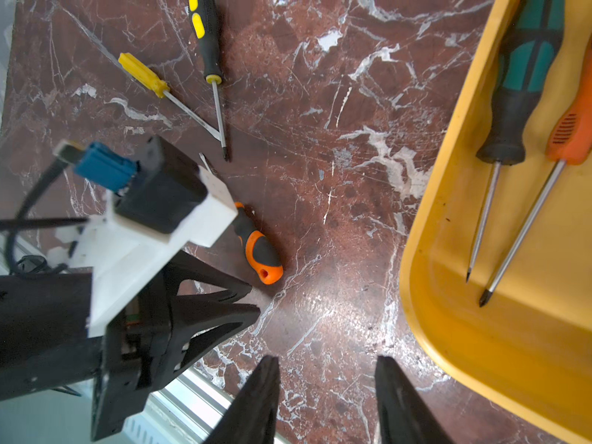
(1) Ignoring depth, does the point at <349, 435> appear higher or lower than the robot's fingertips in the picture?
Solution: lower
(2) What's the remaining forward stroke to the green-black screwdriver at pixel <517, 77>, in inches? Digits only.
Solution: 4.0
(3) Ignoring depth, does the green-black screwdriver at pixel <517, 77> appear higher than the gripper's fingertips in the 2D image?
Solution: yes
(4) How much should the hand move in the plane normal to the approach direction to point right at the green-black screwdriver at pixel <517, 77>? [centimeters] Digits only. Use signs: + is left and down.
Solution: [-10.9, -9.4]
